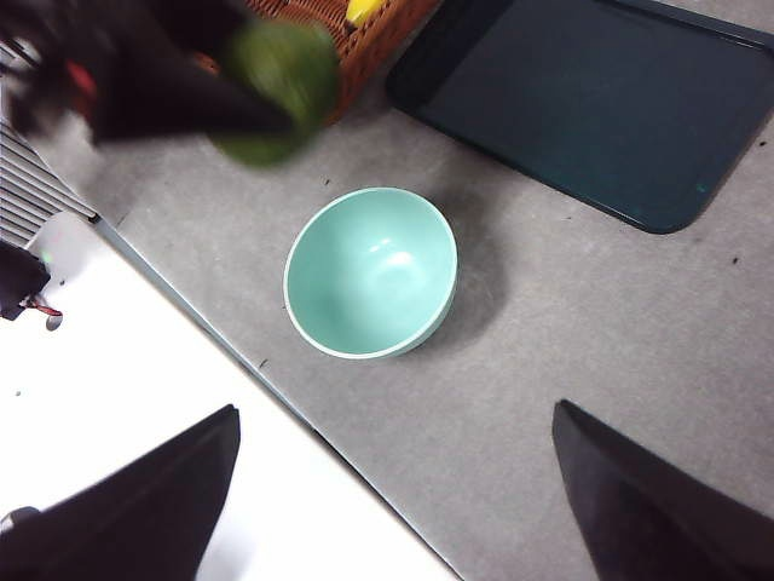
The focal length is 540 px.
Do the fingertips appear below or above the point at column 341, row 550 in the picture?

The fingertips appear above the point at column 341, row 550 in the picture.

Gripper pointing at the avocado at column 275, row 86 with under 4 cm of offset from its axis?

No.

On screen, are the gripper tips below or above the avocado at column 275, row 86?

The gripper tips appear below the avocado at column 275, row 86 in the image.

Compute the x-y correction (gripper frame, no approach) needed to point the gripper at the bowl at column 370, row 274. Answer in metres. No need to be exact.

Move 0.02 m left and 0.06 m down.

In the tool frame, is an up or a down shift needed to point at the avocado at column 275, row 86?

You'd move up.

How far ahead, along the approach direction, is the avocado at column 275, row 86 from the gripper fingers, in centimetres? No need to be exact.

15 cm along the approach axis.

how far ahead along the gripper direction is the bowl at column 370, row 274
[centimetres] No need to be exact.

Approx. 28 cm.

